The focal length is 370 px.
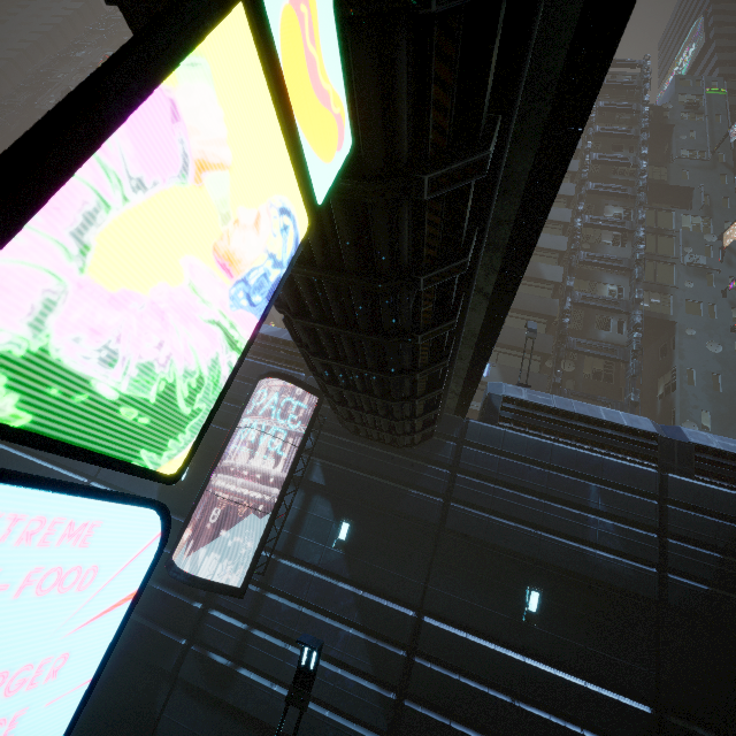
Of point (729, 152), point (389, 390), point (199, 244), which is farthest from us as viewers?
point (729, 152)

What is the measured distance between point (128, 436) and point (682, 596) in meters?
14.0

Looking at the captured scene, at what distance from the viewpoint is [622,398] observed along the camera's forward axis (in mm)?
29578

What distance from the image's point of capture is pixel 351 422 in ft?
35.2

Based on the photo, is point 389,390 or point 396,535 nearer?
point 389,390

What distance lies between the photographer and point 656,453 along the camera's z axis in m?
11.9

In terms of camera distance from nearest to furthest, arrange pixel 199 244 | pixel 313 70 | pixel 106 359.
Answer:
pixel 106 359
pixel 199 244
pixel 313 70

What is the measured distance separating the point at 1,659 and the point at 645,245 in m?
36.1

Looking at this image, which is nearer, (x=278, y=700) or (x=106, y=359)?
(x=106, y=359)

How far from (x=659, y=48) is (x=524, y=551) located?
9447 cm

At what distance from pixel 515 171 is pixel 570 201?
3121 cm

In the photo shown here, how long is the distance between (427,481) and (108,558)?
1153 centimetres

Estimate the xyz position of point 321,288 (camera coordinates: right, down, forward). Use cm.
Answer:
(-66, -113, 521)

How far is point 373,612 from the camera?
34.1 feet

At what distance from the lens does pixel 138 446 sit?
3.33 ft

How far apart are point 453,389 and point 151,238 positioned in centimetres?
1096

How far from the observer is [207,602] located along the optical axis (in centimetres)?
1112

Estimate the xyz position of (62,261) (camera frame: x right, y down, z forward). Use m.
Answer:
(-0.60, -0.21, 0.72)

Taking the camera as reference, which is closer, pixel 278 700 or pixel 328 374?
pixel 328 374

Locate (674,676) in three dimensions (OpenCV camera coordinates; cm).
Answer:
(775, 781, 930)

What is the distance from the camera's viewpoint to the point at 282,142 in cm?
130

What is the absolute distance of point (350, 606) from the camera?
34.5ft

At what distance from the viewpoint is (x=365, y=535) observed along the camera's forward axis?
1148cm
